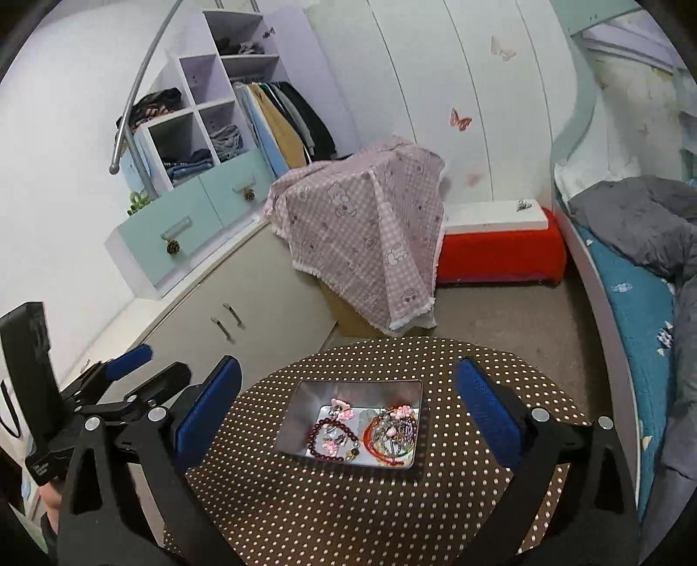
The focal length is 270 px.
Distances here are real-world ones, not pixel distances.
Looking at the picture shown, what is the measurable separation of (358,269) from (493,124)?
3.470 feet

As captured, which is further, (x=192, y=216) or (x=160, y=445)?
(x=192, y=216)

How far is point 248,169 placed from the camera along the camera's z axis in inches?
40.44

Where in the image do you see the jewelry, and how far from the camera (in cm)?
(388,431), 26.3 cm

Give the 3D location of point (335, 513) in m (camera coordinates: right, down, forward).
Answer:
(-0.012, 0.239, 0.204)

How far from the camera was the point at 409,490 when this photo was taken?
0.676ft

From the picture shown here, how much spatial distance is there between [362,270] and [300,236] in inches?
11.57

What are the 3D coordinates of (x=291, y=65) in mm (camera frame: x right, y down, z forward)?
(-323, -1263, 1149)

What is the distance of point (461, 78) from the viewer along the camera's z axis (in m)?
0.981

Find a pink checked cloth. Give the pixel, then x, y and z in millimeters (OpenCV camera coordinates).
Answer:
[370,231], at (84, -185, 937)

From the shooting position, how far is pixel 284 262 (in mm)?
1104

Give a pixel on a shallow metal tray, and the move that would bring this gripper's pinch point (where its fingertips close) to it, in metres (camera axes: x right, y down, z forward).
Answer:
[305, 405], offset (-0.050, 0.107, 0.163)

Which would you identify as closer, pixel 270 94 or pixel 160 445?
pixel 160 445

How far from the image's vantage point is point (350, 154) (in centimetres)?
142.1

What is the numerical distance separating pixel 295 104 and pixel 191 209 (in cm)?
80.5

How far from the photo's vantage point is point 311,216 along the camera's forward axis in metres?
1.025

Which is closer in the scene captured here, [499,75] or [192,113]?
[192,113]

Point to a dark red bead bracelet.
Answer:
[318, 436]

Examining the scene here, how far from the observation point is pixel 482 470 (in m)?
0.194

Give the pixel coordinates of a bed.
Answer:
[632,296]

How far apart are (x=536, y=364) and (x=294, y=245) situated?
1.142 m

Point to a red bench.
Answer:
[501,257]

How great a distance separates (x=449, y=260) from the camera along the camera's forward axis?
131.0 centimetres
